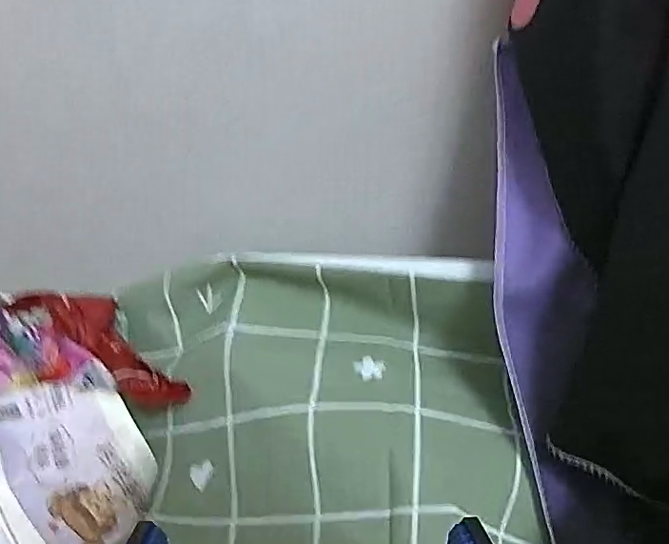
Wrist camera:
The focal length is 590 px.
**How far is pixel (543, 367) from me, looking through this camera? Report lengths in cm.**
23.0 cm, roughly.

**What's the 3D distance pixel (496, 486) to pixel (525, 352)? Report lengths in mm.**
I'd say 57 mm.

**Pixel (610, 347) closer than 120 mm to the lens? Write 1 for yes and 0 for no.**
0

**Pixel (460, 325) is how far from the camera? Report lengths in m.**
Close to 0.279 m.

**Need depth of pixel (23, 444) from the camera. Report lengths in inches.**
It's roughly 9.6 in from the lens.

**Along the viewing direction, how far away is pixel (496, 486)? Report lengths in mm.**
Roughly 225 mm.

